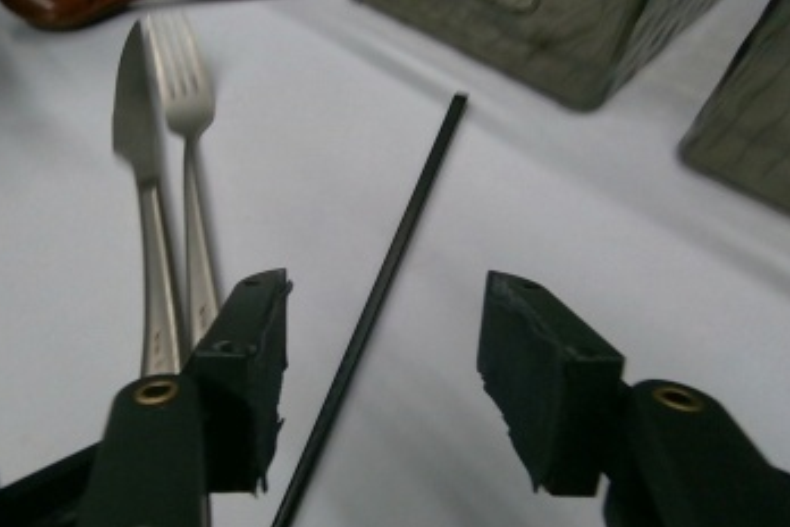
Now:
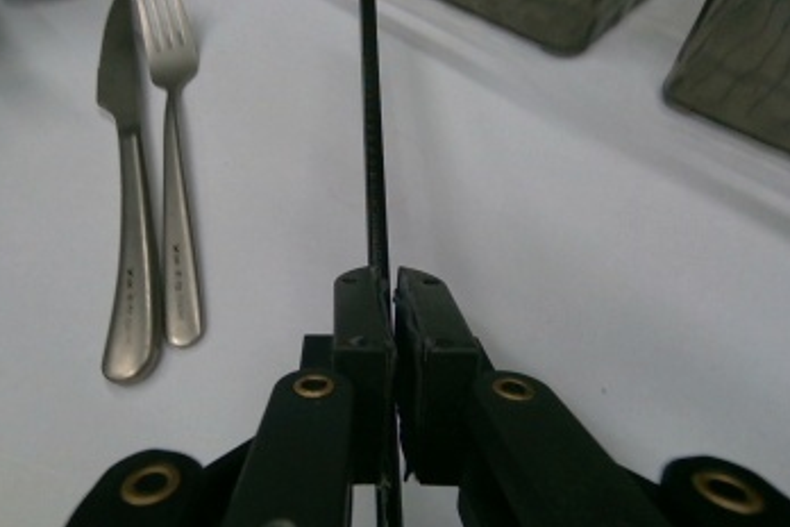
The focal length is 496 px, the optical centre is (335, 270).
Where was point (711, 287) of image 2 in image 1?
[736, 358]
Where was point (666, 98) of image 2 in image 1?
[682, 159]
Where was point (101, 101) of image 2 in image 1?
[117, 149]
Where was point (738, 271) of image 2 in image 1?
[762, 342]
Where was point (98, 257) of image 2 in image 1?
[122, 317]
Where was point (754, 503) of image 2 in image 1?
on the gripper
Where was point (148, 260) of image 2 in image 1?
[175, 322]
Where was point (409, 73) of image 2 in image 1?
[428, 126]
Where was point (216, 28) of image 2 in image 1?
[231, 72]
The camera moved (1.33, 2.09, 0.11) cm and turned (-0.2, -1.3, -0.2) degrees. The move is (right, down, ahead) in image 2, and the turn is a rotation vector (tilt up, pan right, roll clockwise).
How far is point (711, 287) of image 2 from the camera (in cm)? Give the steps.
Match in image 1: (736, 358)
Lens distortion: small
With the camera's turn undone = (736, 358) rotated by (0.2, 1.3, 0.2) degrees = (754, 359)
Disparity in y = 359 − 287 = 72 px
Pixels from centre = 359 − 270 = 89 px
Depth = (focal length × move down − pixels from centre × move ahead) / disparity = (496 × 2.09 − 89 × 0.11) / 72 = (1036.64 − 9.79) / 72 = 1026.85 / 72 = 14.3 cm
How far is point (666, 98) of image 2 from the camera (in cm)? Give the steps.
Match in image 1: (682, 159)
Lens distortion: small
With the camera's turn undone = (682, 159) rotated by (0.2, 1.3, 0.2) degrees = (700, 157)
Disparity in y = 157 − 98 = 59 px
Pixels from centre = 157 − 270 = -113 px
Depth = (focal length × move down − pixels from centre × move ahead) / disparity = (496 × 2.09 − (-113) × 0.11) / 59 = (1036.64 − (-12.43)) / 59 = 1049.07 / 59 = 17.8 cm
